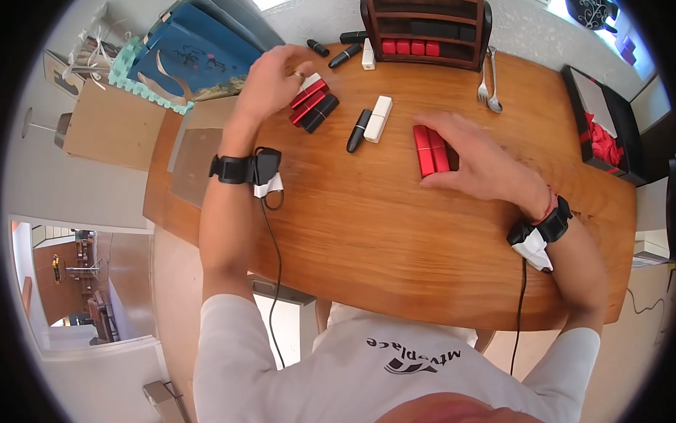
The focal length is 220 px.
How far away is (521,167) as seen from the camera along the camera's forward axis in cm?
19.6

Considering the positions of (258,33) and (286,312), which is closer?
(258,33)

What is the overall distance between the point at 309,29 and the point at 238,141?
32.0 cm

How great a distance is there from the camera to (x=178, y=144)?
0.481m

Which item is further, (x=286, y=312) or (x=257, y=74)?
(x=286, y=312)

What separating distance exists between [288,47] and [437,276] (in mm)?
388

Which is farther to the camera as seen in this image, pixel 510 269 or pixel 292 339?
pixel 292 339

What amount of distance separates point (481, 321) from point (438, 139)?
27.3cm

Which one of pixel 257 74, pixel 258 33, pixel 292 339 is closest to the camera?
pixel 257 74

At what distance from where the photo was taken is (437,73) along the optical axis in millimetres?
304

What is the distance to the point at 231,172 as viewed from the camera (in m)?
0.264

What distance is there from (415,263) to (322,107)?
0.940 feet

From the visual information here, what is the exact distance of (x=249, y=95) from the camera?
0.239 meters

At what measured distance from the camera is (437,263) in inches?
11.07

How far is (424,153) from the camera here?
28.5 cm

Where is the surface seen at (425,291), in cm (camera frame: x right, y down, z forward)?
(12.2, 11.1, 28.1)

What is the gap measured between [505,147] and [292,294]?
26.15 inches

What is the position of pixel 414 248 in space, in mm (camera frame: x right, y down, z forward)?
(107, 51, 296)

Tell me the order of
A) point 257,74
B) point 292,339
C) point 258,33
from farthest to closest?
1. point 292,339
2. point 258,33
3. point 257,74

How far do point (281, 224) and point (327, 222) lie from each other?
0.084 m

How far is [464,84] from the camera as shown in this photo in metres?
0.284

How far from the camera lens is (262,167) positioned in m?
0.281

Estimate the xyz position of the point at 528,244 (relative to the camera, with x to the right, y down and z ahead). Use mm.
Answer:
(233, 41, 197)
